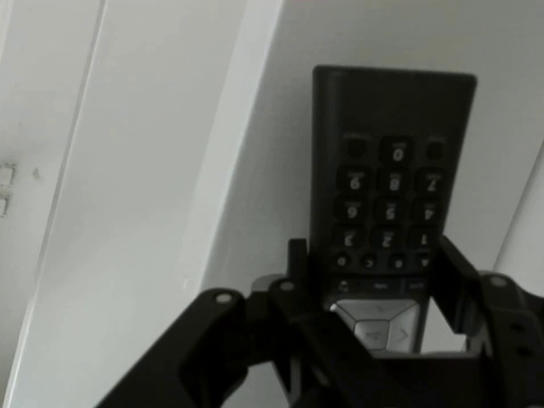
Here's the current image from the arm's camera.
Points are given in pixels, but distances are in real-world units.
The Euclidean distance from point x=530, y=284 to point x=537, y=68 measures 16.4 centimetres.
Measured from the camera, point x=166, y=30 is 39.8 centimetres away.
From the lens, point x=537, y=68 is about 26.5 centimetres away.
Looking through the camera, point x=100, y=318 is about 44.7 centimetres away.
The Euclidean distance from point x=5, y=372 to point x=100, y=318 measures 55.7 centimetres.
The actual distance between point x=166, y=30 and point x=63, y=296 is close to 27.7 centimetres.
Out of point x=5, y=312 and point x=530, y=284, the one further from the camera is point x=5, y=312.
